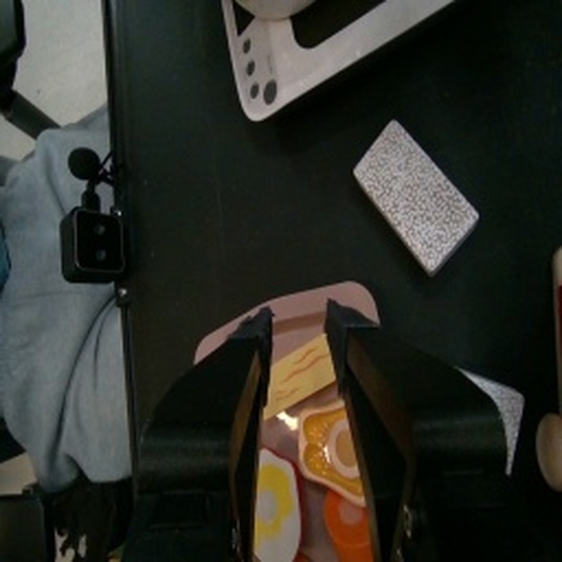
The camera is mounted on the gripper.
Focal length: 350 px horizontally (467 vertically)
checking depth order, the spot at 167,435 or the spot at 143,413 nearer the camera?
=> The spot at 167,435
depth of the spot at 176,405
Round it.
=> 3in
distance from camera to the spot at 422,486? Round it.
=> 3in
